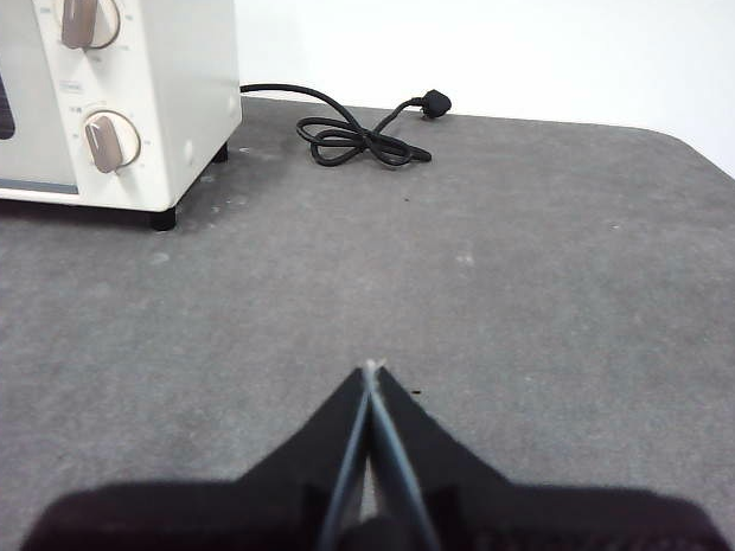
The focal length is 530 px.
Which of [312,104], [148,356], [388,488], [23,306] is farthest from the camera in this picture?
[312,104]

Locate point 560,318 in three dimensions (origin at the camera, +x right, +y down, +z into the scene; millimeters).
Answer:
(130, 29, 361)

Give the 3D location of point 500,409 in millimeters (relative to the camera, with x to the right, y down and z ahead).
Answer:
(72, 72, 288)

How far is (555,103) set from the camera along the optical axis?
2.363ft

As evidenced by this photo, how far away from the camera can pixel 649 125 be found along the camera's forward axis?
72.7 centimetres

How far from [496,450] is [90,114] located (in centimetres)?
31.6

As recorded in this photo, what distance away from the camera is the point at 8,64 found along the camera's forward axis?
0.335 metres

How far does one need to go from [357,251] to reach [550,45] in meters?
0.449

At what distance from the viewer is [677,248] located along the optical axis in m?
0.457

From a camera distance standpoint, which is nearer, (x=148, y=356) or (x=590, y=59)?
(x=148, y=356)

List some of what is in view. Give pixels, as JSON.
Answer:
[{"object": "cord", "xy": [356, 135]}]

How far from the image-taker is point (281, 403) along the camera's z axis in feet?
0.918

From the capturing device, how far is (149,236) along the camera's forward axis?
1.338 ft

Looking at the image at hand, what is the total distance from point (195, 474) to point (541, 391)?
187 mm

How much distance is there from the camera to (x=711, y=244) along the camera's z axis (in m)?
0.468

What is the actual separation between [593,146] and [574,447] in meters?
0.501

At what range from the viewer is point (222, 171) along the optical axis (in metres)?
0.520

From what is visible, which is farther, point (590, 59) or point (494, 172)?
point (590, 59)
